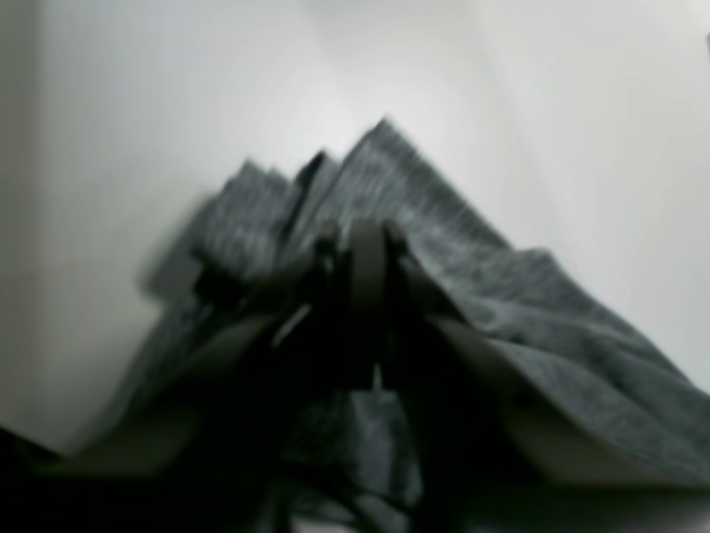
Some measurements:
(1) how far between the point at (106, 265) and the table located at (129, 110)
Solution: 0.058 m
(2) For this image, determine the depth of the table located at (129, 110).
Solution: 0.146 m
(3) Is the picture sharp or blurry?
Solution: Somewhat blurry
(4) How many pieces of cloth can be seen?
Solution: One
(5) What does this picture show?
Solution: A crumpled dark grey cloth lies on a plain, pale surface, with a dark, blurry shape in front of it.
(6) what depth is the point at (188, 246) at
Solution: 0.145 m
